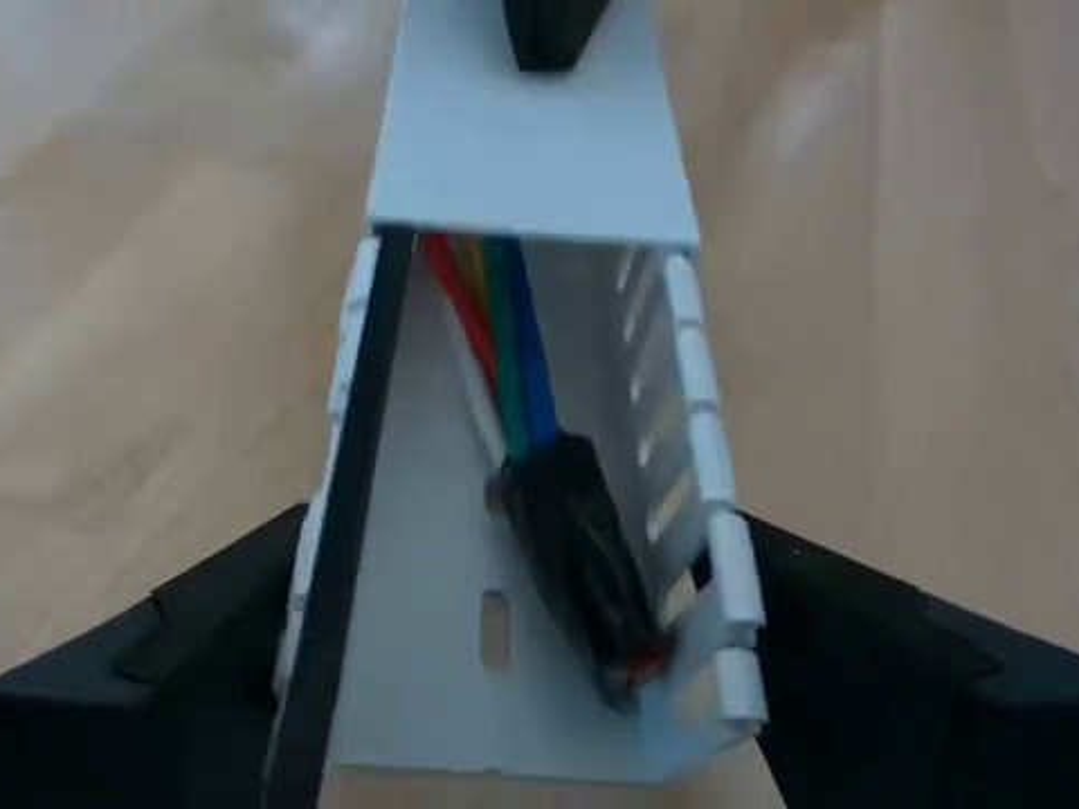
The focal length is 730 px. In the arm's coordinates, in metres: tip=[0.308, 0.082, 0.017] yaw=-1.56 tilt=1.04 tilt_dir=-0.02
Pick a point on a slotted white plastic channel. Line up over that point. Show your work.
Slotted white plastic channel: pixel (529, 156)
Spot straight below the gripper: (519, 538)
Error right in the image ≈ -0.001 m
Error up in the image ≈ 0.040 m
Image right, in the arm's axes = (cos(yaw), sin(yaw)) = (cos(-1.56), sin(-1.56)) = (0.011, -1.000)
Image up, in the arm's axes = (-sin(yaw), cos(yaw)) = (1.000, 0.011)
Move = error right · image right + error up · image up = -0.001 · (0.011, -1.000) + 0.040 · (1.000, 0.011) = (0.040, 0.001) m
New position = tip + move = (0.308, 0.082) + (0.040, 0.001) = (0.348, 0.083) m
Distance to move = √(0.040² + 0.001²) = 0.040 m
Lined up before the move (within 0.02 m)? 0.040 ≥ 0.02, so no
